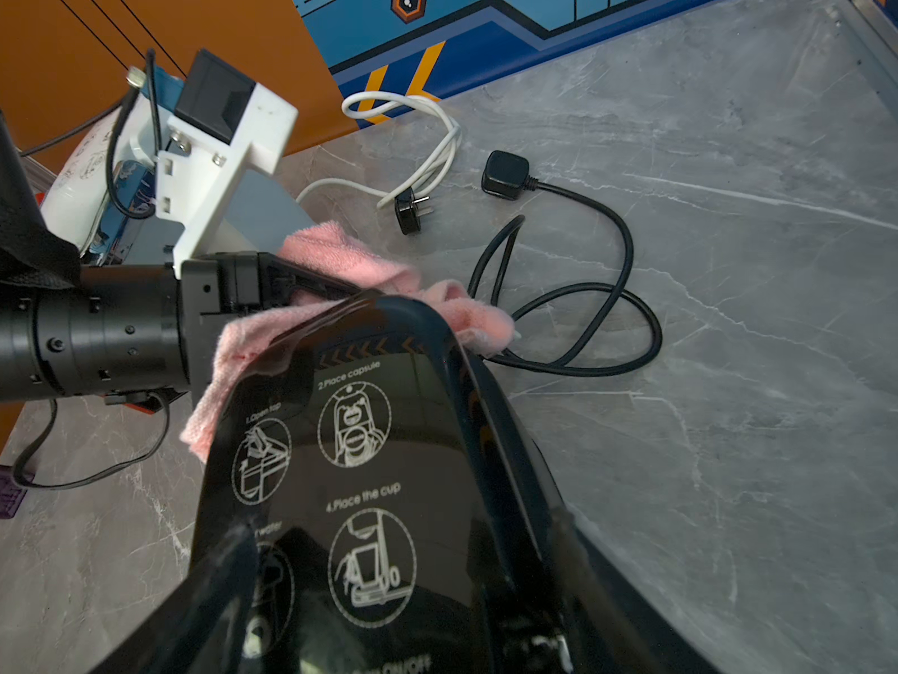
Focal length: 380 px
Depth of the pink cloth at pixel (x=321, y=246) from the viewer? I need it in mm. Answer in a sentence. Its depth is about 203 millimeters.
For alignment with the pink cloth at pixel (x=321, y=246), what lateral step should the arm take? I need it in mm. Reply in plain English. 46 millimeters to the left to line up with the pink cloth at pixel (x=321, y=246).
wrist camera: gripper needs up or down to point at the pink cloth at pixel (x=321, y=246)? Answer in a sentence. Camera frame says up.
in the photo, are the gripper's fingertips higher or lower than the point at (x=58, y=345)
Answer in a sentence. In the photo, the gripper's fingertips appear lower than the point at (x=58, y=345).
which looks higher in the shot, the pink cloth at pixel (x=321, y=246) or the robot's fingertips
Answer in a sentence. The pink cloth at pixel (x=321, y=246) is higher in the shot.
